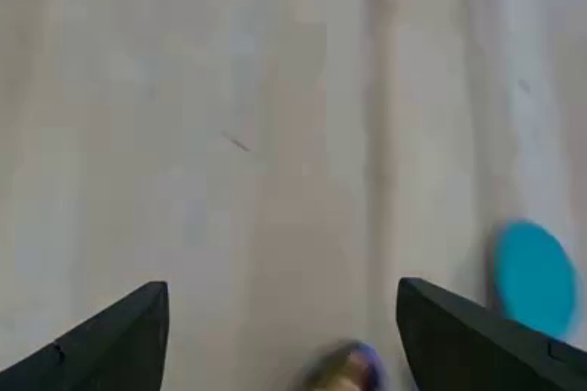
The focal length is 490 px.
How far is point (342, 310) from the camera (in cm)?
18.4
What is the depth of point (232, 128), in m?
0.198
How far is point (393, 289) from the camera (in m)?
0.189
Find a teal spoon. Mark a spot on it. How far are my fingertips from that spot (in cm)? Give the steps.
Where the fingertips would meet: at (279, 294), depth ≈ 11.0 cm
Teal spoon: at (535, 279), depth ≈ 19.4 cm
Ahead = object depth - fingertip depth = 19.4 - 11.0 = 8.4 cm
Right of the fingertips ≈ 11.1 cm
Down from the fingertips ≈ 0.9 cm
Distance = sqrt(ahead^2 + right^2 + down^2) = sqrt(8.4^2 + 11.1^2 + 0.9^2) = 13.9 cm
